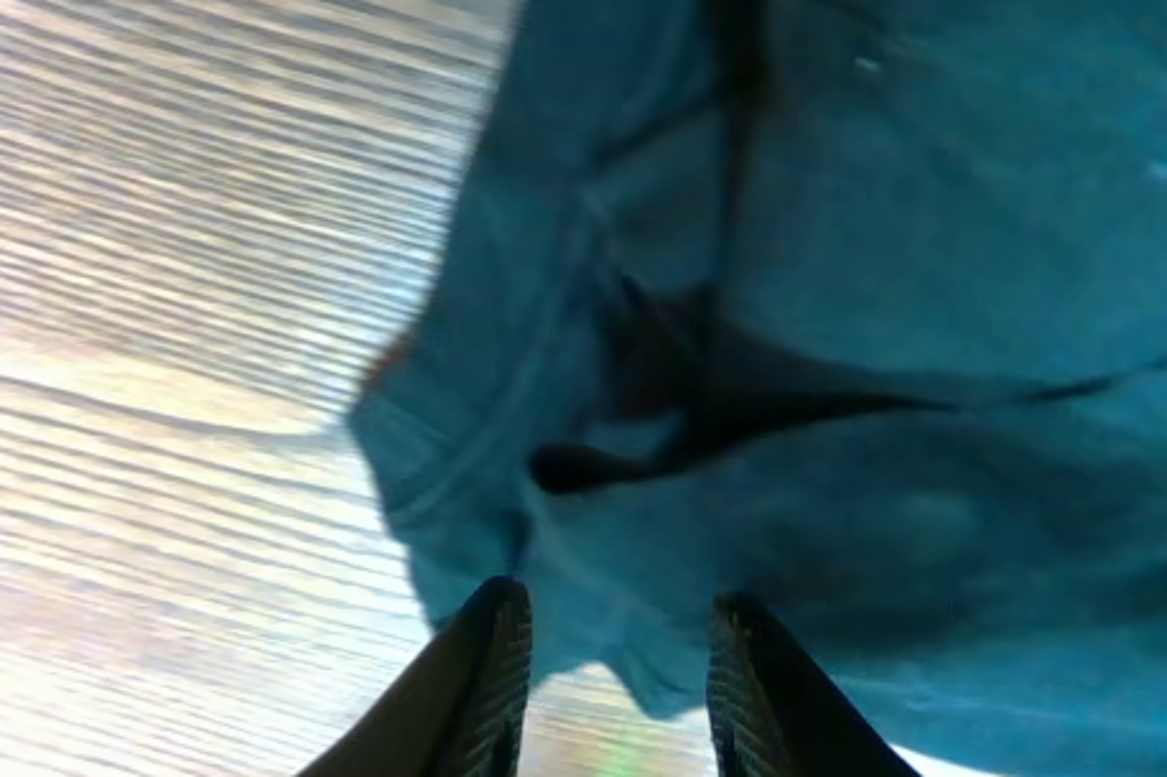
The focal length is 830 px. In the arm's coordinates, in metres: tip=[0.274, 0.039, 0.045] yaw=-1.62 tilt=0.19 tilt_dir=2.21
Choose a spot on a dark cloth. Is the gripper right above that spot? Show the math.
Dark cloth: at (923, 340)
Spot straight below the gripper: (660, 392)
Offset right in the image ≈ 0.036 m
Offset up in the image ≈ 0.018 m
Image right, in the arm's axes = (cos(yaw), sin(yaw)) = (cos(-1.62), sin(-1.62)) = (-0.049, -0.999)
Image up, in the arm's axes = (-sin(yaw), cos(yaw)) = (0.999, -0.049)
Move = offset right × image right + offset up × image up = 0.036 × (-0.049, -0.999) + 0.018 × (0.999, -0.049) = (0.016, -0.037) m
Goal = tip + move = (0.274, 0.039) + (0.016, -0.037) = (0.290, 0.002) m
Length of the move = √(0.016² + (-0.037)²) = 0.040 m
Lined up (within 0.02 m)? 0.040 ≥ 0.02, so no
